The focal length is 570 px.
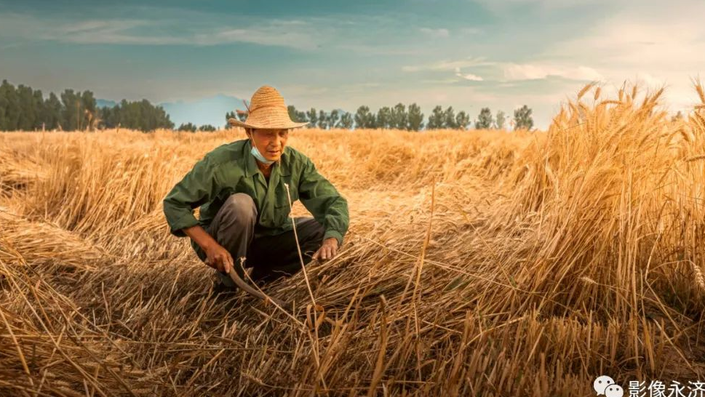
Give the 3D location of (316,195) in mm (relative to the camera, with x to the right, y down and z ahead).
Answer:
(-172, -16, 2766)

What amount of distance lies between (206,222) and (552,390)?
1.79 metres

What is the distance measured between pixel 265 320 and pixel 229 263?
28 centimetres

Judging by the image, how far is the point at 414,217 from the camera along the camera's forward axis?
3.67m

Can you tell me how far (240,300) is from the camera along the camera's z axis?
2.76 metres

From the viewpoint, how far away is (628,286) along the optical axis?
7.11 feet

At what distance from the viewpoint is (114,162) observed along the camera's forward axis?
4739 mm

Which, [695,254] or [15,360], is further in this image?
[695,254]

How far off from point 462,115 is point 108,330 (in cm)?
4043

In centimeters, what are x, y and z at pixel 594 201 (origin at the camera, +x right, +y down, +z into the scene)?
(100, 1, 241)

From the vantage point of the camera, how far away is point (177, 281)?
3.08m

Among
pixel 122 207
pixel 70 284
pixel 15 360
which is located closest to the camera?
pixel 15 360

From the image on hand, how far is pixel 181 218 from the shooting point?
2422mm

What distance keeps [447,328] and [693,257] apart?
1175 mm

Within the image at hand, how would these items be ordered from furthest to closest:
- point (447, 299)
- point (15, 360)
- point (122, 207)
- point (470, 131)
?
point (470, 131) > point (122, 207) > point (447, 299) > point (15, 360)

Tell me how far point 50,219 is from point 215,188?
255 cm

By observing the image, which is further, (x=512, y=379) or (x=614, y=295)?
(x=614, y=295)

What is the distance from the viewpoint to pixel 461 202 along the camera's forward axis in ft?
14.3

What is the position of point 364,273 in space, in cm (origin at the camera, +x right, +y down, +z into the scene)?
(6, 37, 282)

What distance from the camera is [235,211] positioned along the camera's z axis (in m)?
2.53

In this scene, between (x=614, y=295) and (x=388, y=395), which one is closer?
(x=388, y=395)

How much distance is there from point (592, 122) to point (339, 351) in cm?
194

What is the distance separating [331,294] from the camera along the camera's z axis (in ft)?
8.85
